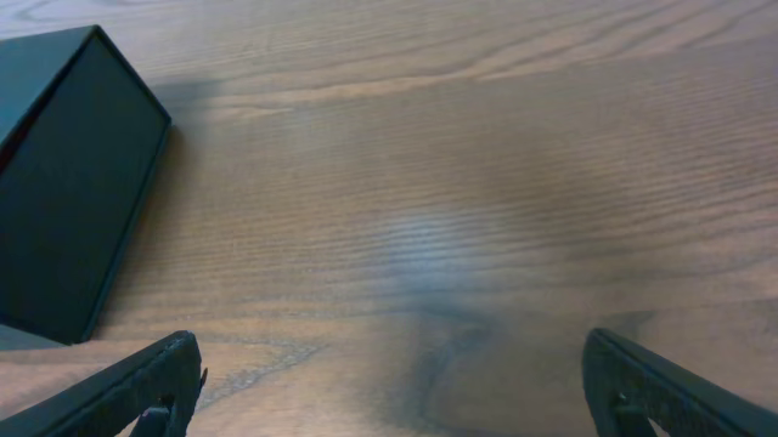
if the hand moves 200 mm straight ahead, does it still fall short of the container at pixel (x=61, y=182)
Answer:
no
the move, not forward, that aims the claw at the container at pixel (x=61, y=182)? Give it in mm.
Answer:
176 mm left and 0 mm up in the tool frame.
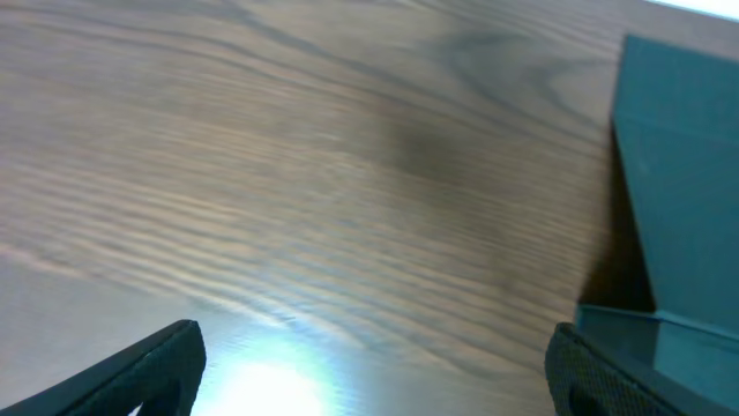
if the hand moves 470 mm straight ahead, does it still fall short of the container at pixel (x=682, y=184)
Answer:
no
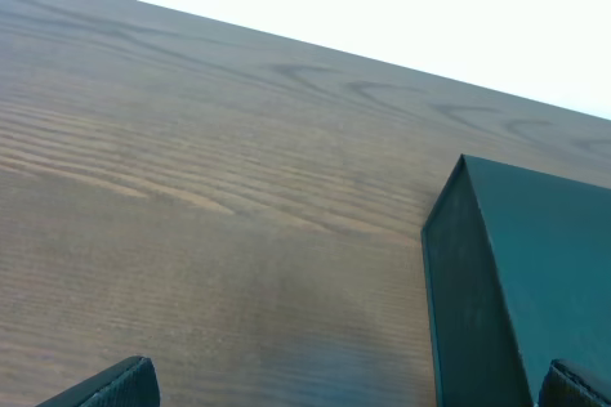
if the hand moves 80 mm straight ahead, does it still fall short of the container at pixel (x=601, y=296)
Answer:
yes
